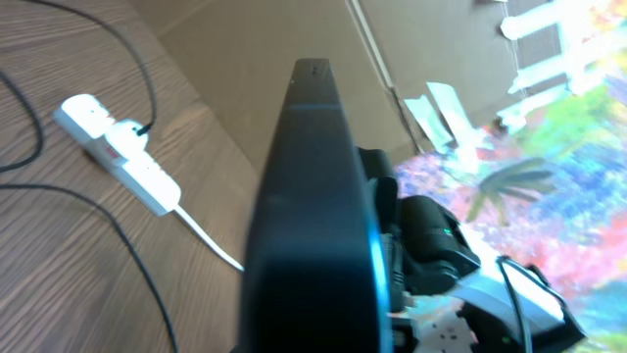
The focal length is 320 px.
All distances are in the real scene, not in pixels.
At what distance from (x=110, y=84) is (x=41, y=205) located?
0.263 metres

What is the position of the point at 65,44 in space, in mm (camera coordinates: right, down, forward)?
(-384, -204, 485)

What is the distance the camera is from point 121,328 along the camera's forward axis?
1.236 ft

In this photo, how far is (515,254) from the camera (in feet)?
3.835

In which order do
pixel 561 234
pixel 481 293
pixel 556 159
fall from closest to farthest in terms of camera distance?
1. pixel 481 293
2. pixel 556 159
3. pixel 561 234

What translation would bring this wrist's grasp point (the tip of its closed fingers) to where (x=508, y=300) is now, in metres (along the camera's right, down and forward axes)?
(0.203, 0.095, 0.232)

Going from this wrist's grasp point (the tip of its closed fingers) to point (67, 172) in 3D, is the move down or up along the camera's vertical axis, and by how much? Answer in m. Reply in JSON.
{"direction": "up", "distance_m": 0.040}

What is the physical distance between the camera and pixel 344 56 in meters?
0.780

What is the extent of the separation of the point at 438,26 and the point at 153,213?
0.728 m

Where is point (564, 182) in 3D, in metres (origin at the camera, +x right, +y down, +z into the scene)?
(0.799, 0.018, 1.004)

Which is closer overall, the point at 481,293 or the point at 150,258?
the point at 481,293

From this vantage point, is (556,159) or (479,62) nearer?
(479,62)

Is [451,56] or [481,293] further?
[451,56]

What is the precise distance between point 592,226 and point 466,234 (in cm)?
116.6

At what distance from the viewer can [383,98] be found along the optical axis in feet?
2.748

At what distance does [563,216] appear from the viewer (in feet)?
3.533

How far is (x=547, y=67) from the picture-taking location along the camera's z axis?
0.803 meters

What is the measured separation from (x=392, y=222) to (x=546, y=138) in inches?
35.79

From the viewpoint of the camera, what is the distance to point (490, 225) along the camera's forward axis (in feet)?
3.577

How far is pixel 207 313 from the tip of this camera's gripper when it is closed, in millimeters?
489

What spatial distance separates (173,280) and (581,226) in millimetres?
1308

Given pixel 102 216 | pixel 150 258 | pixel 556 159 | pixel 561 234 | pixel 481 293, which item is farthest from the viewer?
pixel 561 234

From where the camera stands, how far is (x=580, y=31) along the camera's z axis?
758 millimetres

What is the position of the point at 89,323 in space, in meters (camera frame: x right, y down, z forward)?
(-0.248, 0.161, 0.348)

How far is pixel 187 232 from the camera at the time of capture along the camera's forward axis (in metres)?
0.554

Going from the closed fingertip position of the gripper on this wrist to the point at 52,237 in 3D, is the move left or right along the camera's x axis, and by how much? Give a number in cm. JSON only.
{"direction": "left", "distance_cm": 29.1}

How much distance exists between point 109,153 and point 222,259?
0.282 m
